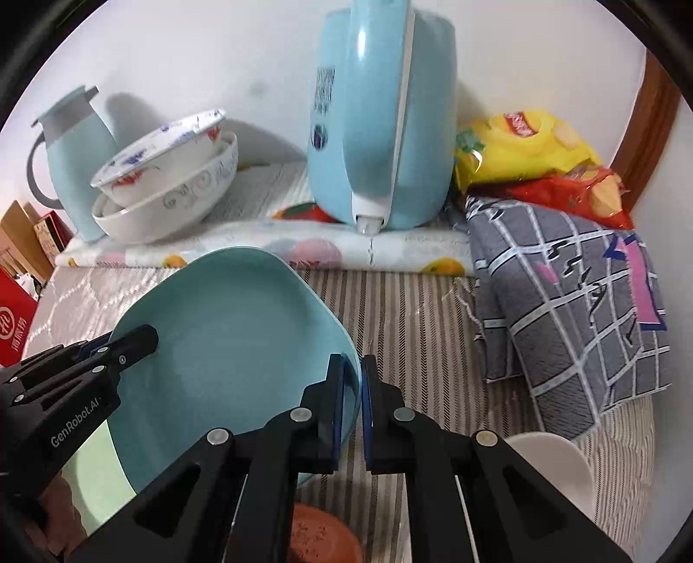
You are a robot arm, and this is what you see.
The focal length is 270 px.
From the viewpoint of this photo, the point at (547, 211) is 16.8 centimeters away.
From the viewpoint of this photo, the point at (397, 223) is 22.6 centimeters away.
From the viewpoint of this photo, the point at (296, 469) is 6.2 centimeters away.
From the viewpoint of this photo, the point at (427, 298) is 21.3 centimeters away.
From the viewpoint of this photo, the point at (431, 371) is 18.0 centimeters away.
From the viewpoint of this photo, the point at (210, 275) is 15.5 centimeters away.
